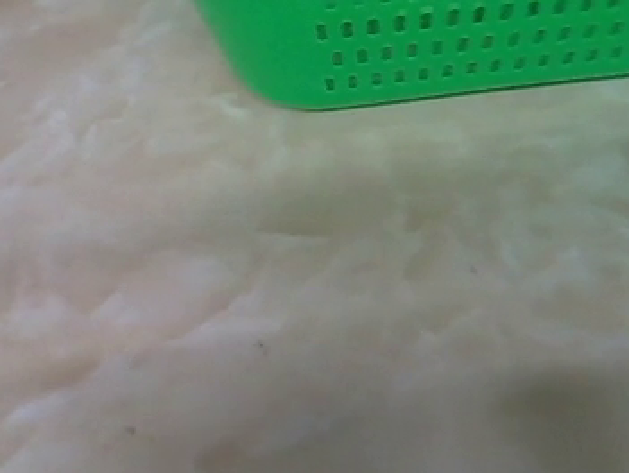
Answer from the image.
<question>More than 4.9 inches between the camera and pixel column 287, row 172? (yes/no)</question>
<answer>Yes.</answer>
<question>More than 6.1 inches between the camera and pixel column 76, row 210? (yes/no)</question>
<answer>Yes.</answer>
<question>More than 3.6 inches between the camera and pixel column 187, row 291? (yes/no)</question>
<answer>Yes.</answer>
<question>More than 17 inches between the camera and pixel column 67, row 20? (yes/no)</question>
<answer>No.</answer>
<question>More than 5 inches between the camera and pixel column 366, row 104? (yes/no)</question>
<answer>Yes.</answer>
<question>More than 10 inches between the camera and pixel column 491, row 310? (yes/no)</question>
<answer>No.</answer>
